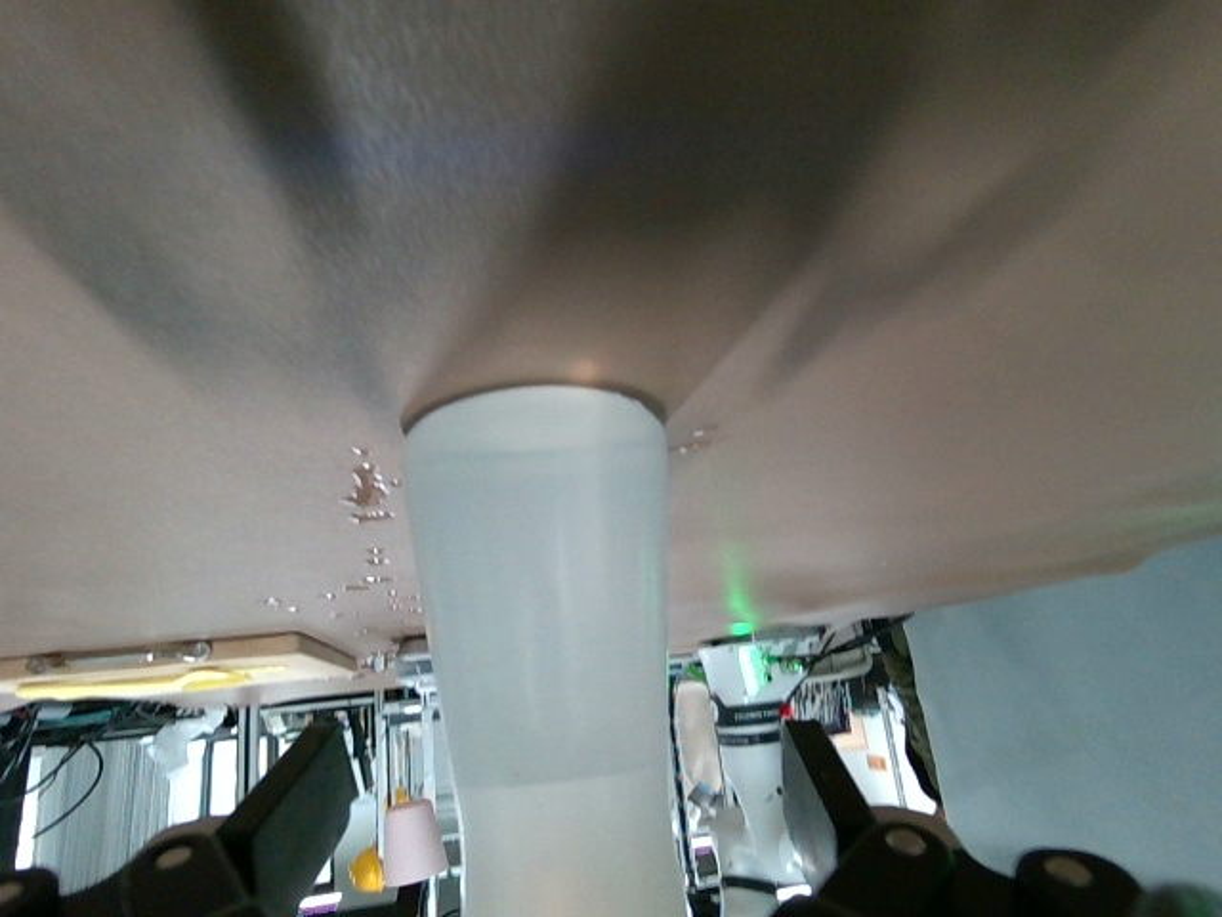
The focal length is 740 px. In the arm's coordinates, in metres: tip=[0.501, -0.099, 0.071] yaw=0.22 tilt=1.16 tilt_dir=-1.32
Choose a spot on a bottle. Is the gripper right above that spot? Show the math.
Bottle: at (545, 631)
Spot straight below the gripper: (558, 612)
Offset right in the image ≈ -0.004 m
Offset up in the image ≈ -0.002 m
Image right, in the arm's axes = (cos(yaw), sin(yaw)) = (cos(0.22), sin(0.22)) = (0.976, 0.218)
Image up, in the arm's axes = (-sin(yaw), cos(yaw)) = (-0.218, 0.976)
Move = offset right × image right + offset up × image up = -0.004 × (0.976, 0.218) + (-0.002) × (-0.218, 0.976) = (-0.003, -0.003) m
New position = tip + move = (0.501, -0.099) + (-0.003, -0.003) = (0.498, -0.102) m
Length of the move = √((-0.003)² + (-0.003)²) = 0.004 m
Lined up (within 0.02 m)? 0.004 < 0.02, so yes
